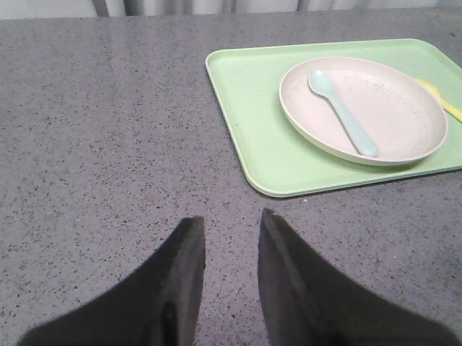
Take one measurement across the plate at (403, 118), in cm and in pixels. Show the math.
Real size ≈ 19.2 cm
Edges: (279, 88), (446, 135)
Size in the image = √((446 − 279)² + (135 − 88)²) = 173 px
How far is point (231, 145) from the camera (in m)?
0.40
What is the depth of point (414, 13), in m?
0.69
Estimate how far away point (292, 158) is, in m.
0.39
